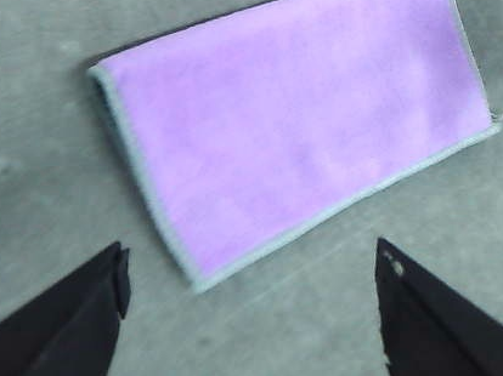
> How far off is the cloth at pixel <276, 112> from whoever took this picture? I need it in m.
Around 0.307 m.
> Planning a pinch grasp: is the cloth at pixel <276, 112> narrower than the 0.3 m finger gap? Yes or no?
Yes.
